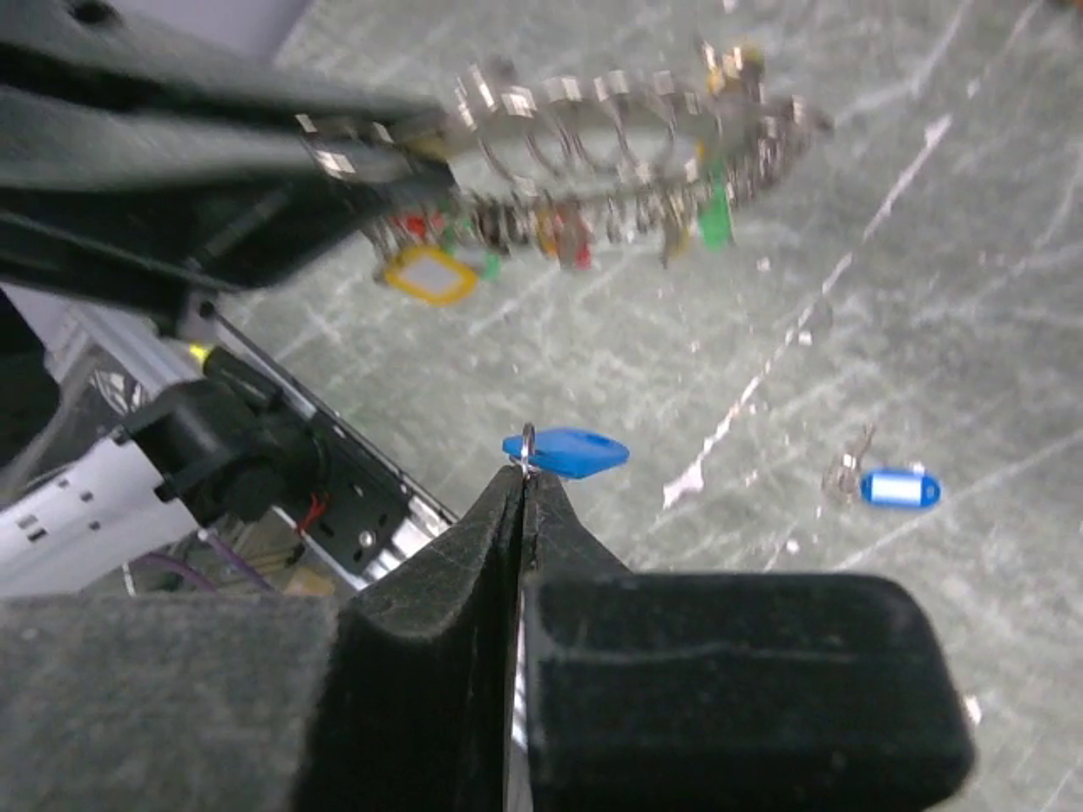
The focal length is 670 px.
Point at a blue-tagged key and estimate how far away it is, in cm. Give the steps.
Position in the image: (885, 486)
Endpoints: (860, 488), (940, 488)
Size in pixels = 940 - 860 = 80 px
Real size ≈ 4.9 cm
Depth = focal length · real size / size in pixels = 670 · 4.9 / 80 = 41.0 cm
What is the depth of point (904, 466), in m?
0.434
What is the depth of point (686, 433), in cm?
47.2
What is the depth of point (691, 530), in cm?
46.5
